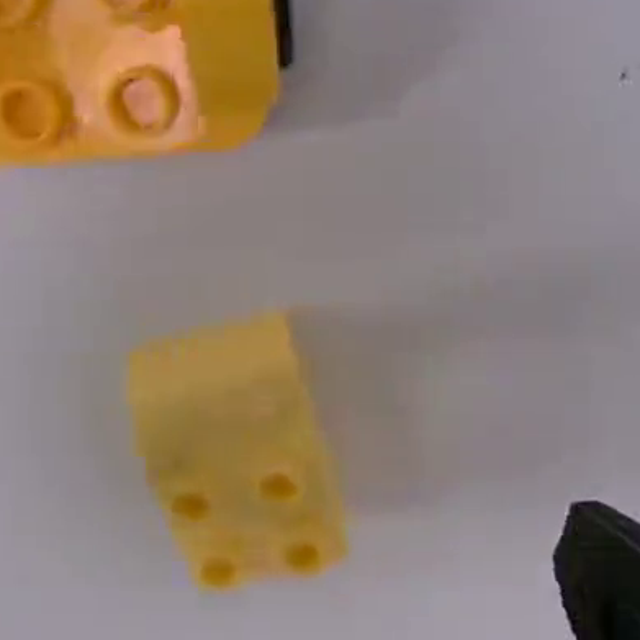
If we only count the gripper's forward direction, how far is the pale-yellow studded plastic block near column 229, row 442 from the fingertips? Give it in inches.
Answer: 0.8 in.
